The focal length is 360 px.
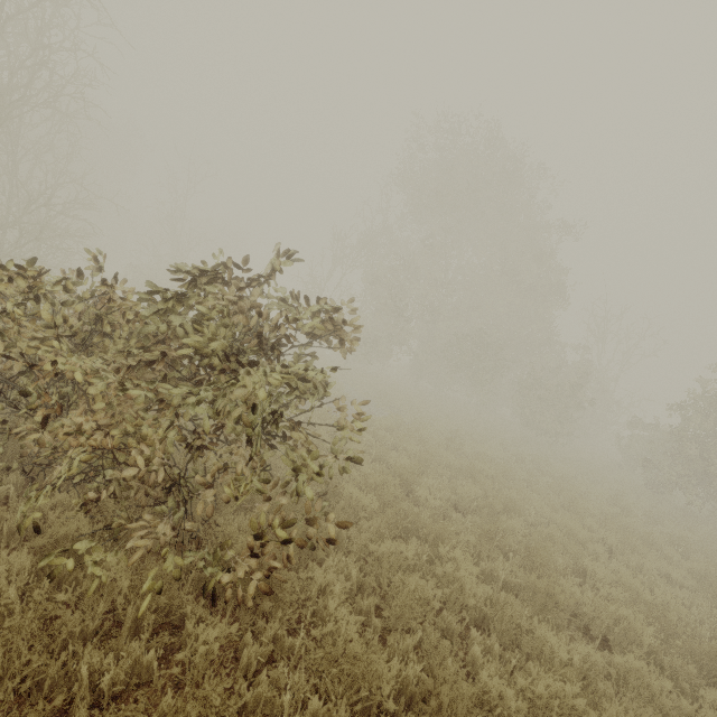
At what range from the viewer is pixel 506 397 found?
2800cm

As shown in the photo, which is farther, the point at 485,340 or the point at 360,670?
the point at 485,340

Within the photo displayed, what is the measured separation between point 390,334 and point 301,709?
68.2 ft

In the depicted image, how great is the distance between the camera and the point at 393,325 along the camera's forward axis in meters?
21.7

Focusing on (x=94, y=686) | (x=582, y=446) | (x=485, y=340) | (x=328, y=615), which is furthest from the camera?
(x=582, y=446)

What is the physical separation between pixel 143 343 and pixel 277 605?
126 inches

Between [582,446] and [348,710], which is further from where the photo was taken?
[582,446]

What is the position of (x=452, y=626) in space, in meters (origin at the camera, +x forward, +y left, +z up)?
(4.48, -1.17, -3.35)

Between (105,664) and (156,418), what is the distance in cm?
205

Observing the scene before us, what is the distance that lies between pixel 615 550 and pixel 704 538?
7197 millimetres

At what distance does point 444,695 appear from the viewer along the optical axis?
3211 millimetres

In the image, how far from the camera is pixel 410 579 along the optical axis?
14.2 feet

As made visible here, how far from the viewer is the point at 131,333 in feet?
15.6

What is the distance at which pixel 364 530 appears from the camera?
18.6ft

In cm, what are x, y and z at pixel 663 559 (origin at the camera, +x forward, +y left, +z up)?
(871, -742, -489)

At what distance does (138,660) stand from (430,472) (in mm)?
7820

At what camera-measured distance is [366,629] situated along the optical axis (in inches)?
155

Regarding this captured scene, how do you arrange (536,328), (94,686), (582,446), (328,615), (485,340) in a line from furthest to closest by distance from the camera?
(582,446), (536,328), (485,340), (328,615), (94,686)

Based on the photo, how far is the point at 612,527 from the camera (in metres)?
9.13

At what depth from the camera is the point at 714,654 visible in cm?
495

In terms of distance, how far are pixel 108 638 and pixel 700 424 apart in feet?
66.3

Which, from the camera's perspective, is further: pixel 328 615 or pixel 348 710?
pixel 328 615

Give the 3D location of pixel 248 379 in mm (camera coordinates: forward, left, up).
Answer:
(3125, 962, -181)
